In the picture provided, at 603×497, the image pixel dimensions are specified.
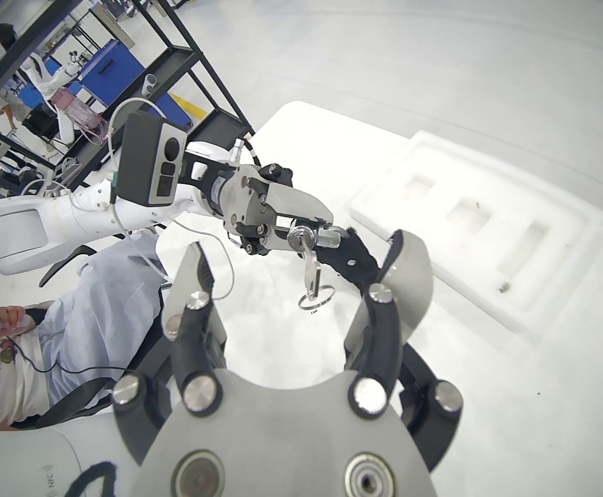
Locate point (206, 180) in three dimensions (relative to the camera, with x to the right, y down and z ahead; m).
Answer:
(-0.100, -0.065, 0.260)

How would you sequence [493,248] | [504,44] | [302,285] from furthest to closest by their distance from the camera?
[504,44], [302,285], [493,248]

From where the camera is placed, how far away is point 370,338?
6.8 cm

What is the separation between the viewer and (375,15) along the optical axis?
69.29 inches

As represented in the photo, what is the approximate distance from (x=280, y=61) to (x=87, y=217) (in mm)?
2335

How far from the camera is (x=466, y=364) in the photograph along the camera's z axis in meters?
0.29

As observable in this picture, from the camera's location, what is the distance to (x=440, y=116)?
115.9 cm

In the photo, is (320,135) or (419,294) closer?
(419,294)

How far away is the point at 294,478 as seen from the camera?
4.4 cm

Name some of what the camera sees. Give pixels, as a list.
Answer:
- key (312, 273)

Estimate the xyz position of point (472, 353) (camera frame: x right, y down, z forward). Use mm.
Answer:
(252, 164, 294)

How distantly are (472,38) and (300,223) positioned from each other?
2029 mm

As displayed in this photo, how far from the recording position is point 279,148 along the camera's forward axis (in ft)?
1.97

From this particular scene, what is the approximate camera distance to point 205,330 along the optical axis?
3.04 inches

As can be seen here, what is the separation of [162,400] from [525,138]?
1.50 meters

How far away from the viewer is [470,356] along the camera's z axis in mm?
293

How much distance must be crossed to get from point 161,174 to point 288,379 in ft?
1.19

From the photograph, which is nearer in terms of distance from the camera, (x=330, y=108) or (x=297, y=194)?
(x=297, y=194)
